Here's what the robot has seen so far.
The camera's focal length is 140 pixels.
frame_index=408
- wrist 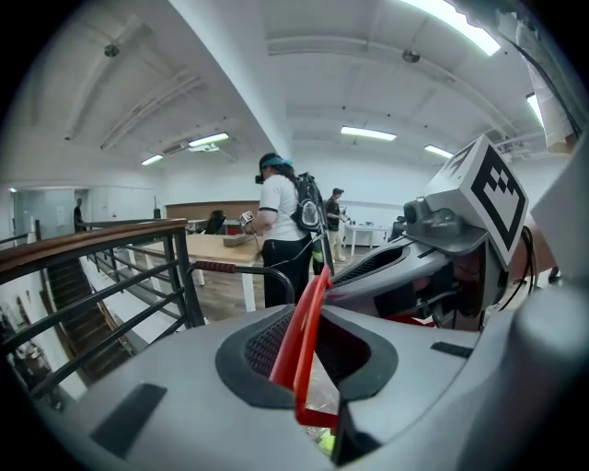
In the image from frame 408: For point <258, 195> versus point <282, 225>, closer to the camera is point <282, 225>.
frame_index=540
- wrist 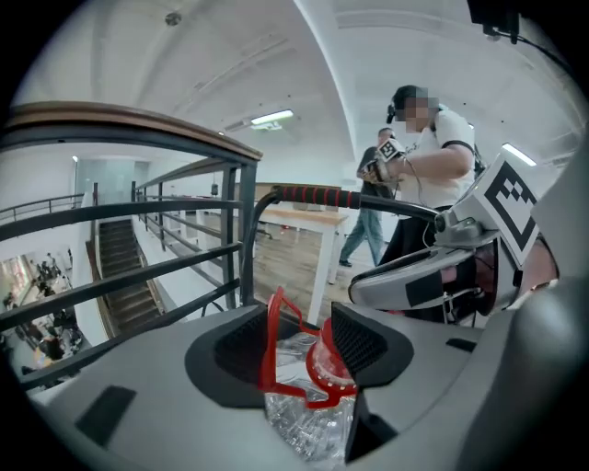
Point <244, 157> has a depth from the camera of 0.48 meters.
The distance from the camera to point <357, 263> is 2.05 meters.
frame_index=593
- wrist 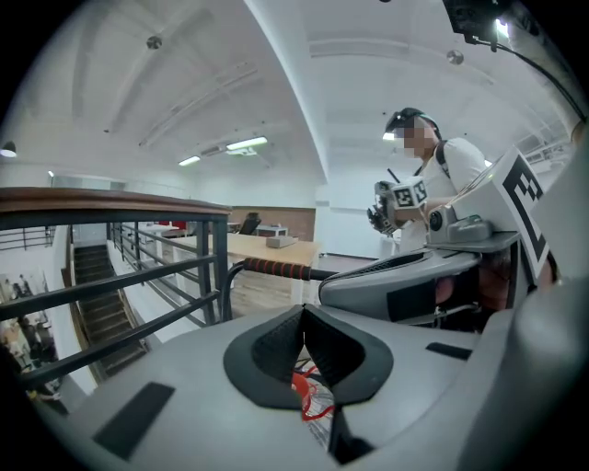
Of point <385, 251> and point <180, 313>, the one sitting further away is point <385, 251>.
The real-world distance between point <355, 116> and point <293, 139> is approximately 1.71 meters.
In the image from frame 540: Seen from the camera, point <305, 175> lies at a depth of 4.10 meters.
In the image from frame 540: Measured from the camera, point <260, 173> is 4.74 meters away.
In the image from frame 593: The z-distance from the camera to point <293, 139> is 3.33 meters.
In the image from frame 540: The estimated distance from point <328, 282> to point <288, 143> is 4.44 meters.
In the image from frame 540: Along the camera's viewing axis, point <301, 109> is 2.75 meters out.
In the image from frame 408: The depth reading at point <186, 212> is 4.47 meters.
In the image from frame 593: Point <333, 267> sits 3.00 meters from the camera.
